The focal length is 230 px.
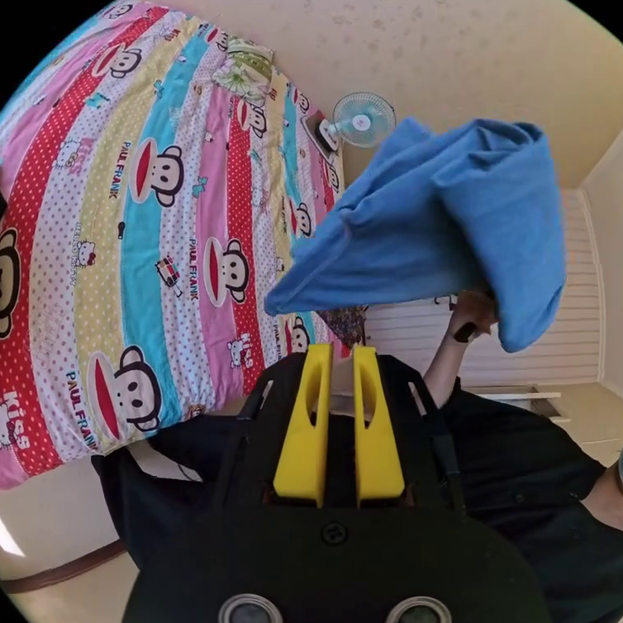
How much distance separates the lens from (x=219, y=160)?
0.75 meters

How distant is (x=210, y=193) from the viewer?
0.72m

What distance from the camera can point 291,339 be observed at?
0.99 m

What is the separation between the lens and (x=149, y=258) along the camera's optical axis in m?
0.55

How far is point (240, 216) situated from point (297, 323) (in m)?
0.50

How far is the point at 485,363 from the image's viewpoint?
216.2cm

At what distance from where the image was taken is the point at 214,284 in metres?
0.72

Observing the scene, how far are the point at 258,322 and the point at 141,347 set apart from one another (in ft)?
1.39

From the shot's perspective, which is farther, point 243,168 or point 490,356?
point 490,356

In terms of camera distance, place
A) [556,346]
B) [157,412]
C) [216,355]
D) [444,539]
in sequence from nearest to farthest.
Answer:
1. [444,539]
2. [157,412]
3. [216,355]
4. [556,346]

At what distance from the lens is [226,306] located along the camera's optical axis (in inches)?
29.25

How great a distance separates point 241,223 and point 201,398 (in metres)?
0.61

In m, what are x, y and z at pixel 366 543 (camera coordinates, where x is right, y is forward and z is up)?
(0.011, 0.034, -0.052)

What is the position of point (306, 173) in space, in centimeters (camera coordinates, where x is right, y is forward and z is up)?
(-5.1, 121.8, 78.4)

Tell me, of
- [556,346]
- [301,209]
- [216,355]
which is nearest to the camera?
[216,355]

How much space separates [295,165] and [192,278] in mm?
871

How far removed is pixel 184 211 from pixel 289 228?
504 millimetres

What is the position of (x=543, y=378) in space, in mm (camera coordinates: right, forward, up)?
(2641, 1717, -646)

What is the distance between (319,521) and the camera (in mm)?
41

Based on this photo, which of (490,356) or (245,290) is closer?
(245,290)

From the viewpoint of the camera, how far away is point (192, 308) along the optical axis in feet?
2.11

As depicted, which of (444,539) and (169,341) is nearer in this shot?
(444,539)

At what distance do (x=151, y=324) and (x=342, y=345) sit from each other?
969mm
